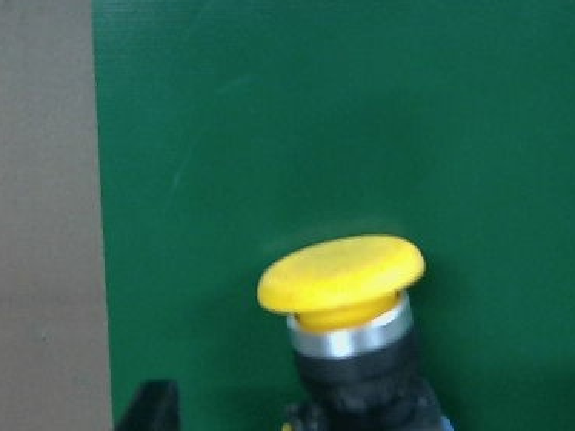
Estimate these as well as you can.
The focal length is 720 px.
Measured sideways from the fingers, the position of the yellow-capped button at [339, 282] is 1.2 centimetres left.
